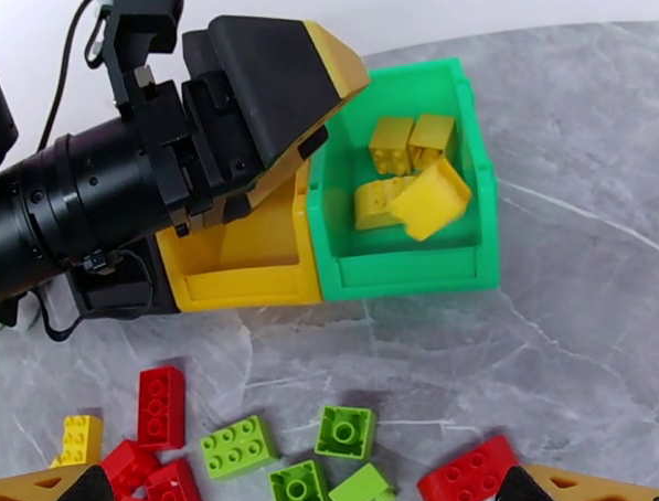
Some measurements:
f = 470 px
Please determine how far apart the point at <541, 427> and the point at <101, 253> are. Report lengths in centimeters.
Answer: It comes to 26.6cm.
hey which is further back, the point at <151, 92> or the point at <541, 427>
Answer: I think the point at <541, 427>.
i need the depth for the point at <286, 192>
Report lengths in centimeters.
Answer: The camera is 42.4cm from the point at <286, 192>.
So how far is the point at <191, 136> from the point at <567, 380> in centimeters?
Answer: approx 26.2cm
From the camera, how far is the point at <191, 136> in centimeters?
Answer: Around 15.8cm.
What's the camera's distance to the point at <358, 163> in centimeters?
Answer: It's roughly 41.3cm from the lens.
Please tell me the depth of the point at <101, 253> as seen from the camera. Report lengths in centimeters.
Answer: Approximately 17.9cm.
